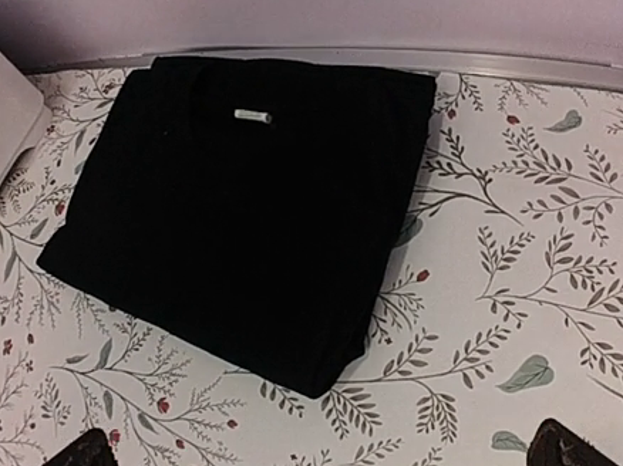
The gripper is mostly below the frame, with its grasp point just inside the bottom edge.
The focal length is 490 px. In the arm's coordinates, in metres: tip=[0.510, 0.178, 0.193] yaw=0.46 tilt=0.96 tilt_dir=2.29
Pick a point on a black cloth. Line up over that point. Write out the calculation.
Black cloth: at (238, 233)
Where the gripper would land: (434, 441)
Gap right in the image ≈ -0.117 m
Gap up in the image ≈ 0.140 m
Image right, in the arm's axes = (cos(yaw), sin(yaw)) = (cos(0.46), sin(0.46)) = (0.896, 0.444)
Image up, in the arm's axes = (-sin(yaw), cos(yaw)) = (-0.444, 0.896)
Move = gap right × image right + gap up × image up = -0.117 × (0.896, 0.444) + 0.140 × (-0.444, 0.896) = (-0.167, 0.073) m
Goal = tip + move = (0.510, 0.178) + (-0.167, 0.073) = (0.343, 0.251) m
Distance to move = √((-0.167)² + 0.073²) = 0.182 m
Lined up before moving (within 0.02 m)? 0.182 ≥ 0.02, so no
